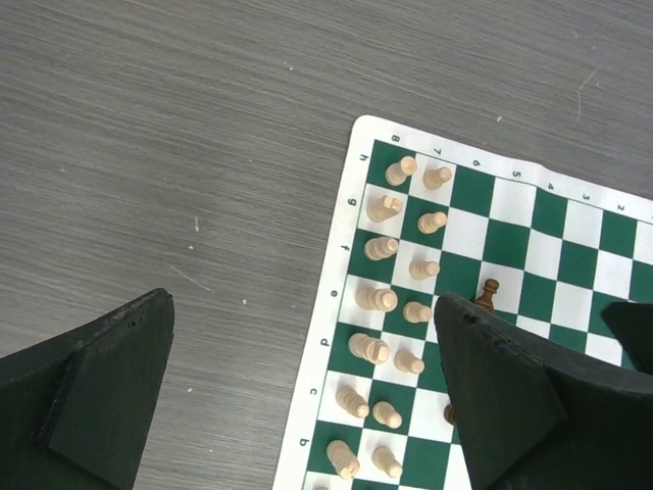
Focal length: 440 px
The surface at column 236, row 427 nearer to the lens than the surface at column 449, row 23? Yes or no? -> Yes
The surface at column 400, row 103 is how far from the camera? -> 36.9 centimeters
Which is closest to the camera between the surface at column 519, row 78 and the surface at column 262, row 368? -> The surface at column 262, row 368
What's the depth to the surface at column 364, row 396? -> 33.7 centimeters
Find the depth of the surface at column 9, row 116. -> 29.9 centimeters
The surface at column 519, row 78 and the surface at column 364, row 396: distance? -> 30.7 centimeters
